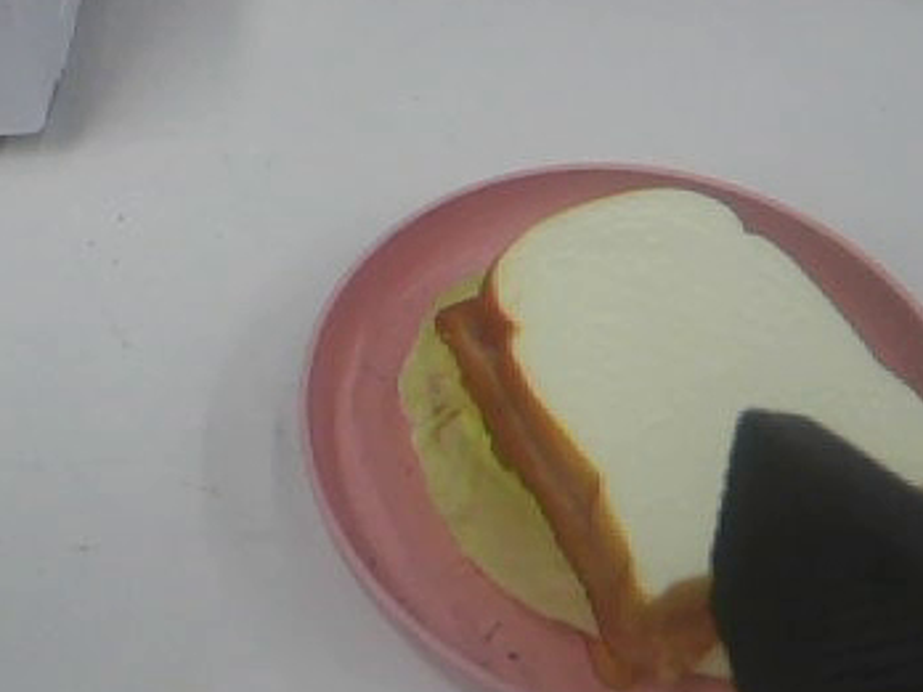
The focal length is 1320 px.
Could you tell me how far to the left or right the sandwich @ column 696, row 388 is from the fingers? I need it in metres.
0.117 m right
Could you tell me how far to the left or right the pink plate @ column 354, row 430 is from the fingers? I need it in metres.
0.019 m right
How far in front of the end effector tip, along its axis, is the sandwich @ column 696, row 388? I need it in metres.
0.237 m
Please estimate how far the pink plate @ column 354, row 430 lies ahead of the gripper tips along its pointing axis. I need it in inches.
10.8 in
